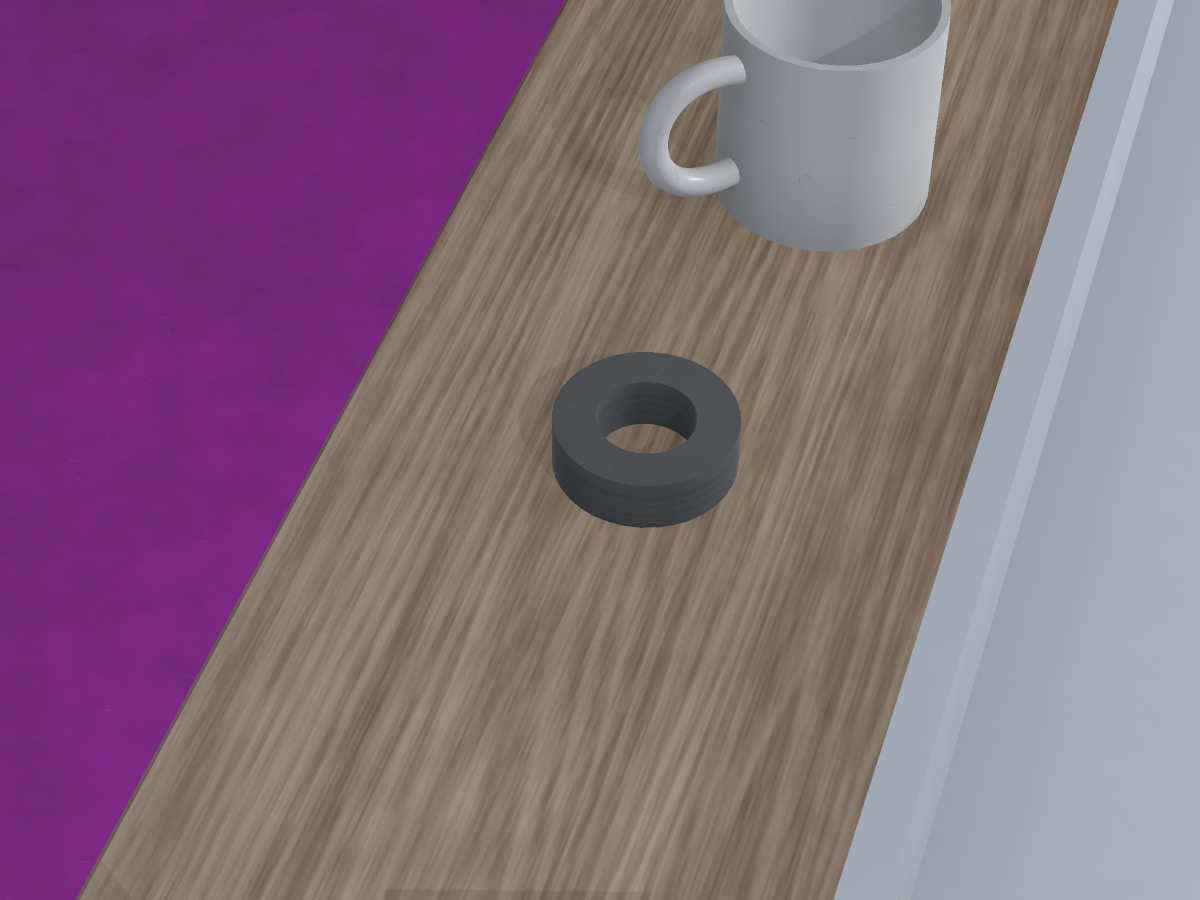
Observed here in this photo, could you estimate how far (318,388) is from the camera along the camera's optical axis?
205.1 centimetres

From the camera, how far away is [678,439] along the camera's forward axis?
2.886 feet

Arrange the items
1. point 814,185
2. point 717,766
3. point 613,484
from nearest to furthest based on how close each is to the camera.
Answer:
point 717,766 < point 613,484 < point 814,185

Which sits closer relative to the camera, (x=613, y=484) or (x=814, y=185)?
(x=613, y=484)

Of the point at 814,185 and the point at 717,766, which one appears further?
the point at 814,185

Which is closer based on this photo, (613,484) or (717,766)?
(717,766)

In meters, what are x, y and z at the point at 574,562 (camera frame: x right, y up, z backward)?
(-0.008, -0.035, -0.842)

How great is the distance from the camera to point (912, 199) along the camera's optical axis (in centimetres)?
94.6

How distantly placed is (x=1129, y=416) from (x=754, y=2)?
7.70 inches

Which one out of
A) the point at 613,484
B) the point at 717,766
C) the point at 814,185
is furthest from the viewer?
the point at 814,185

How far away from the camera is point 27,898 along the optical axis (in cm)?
172.7

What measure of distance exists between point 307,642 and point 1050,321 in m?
0.242

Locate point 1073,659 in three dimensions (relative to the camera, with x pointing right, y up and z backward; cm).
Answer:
(14.1, -6.2, -81.3)

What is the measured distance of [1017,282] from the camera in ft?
3.065

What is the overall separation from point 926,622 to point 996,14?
15.08 inches

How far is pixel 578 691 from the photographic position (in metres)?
0.806

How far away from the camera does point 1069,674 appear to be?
0.809m

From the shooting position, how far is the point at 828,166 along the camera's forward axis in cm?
91.7

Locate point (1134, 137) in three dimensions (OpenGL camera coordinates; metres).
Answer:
(0.193, 0.113, -0.985)

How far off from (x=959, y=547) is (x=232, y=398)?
135.0 cm

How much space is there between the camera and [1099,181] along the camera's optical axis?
2.808 feet

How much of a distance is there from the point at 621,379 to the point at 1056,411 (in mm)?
143

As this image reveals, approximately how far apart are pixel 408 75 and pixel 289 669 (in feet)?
5.103
